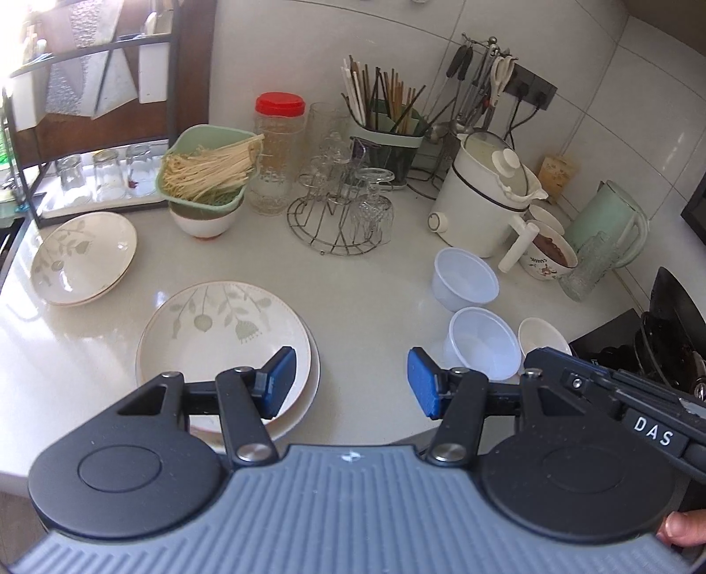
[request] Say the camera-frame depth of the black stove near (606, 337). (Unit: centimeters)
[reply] 56.2 centimeters
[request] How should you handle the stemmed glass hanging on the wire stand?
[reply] I should grip it gently and lift it off slowly, since glass can crack or break.
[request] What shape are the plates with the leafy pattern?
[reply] The plates with the leafy pattern are round.
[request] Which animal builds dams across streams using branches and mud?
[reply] The beaver.
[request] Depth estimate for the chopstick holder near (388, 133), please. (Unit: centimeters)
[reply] 58.9 centimeters
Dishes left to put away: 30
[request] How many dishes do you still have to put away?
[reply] I still have 30 dishes to put away.
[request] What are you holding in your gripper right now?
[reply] Nothing, it's empty.
